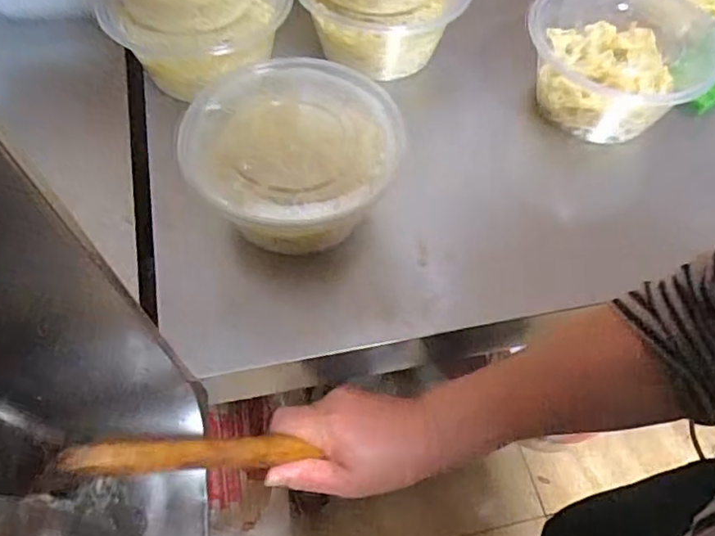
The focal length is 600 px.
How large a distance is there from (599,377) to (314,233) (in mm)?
231

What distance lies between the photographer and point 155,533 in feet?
1.246

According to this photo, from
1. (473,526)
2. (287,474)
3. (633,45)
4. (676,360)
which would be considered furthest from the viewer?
(473,526)

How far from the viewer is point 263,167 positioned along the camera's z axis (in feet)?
1.497

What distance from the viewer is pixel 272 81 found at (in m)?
0.480

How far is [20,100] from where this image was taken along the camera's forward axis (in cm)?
71.2

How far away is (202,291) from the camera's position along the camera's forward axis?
452 millimetres

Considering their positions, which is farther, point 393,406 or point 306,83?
point 306,83

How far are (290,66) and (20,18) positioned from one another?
0.333 m

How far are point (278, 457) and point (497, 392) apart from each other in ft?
0.493

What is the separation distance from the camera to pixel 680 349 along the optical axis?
0.355 meters

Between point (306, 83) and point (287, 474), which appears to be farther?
point (306, 83)

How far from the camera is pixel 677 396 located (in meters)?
0.367

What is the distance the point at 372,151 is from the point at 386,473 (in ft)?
0.797

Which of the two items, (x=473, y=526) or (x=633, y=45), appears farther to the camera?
(x=473, y=526)

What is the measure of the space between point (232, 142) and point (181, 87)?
0.451 ft

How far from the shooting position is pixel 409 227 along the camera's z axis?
535mm

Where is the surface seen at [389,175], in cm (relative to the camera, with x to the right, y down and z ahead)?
(2.5, -7.2, 47.2)

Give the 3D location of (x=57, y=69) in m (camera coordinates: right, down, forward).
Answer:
(-0.339, -0.224, 0.690)

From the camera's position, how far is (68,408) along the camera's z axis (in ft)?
1.244

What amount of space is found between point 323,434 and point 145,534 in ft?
0.416

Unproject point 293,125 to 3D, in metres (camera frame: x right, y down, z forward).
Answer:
(-0.050, -0.112, 0.474)

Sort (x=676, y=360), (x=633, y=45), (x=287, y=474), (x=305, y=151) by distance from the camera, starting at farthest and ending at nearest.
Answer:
(x=633, y=45)
(x=305, y=151)
(x=287, y=474)
(x=676, y=360)
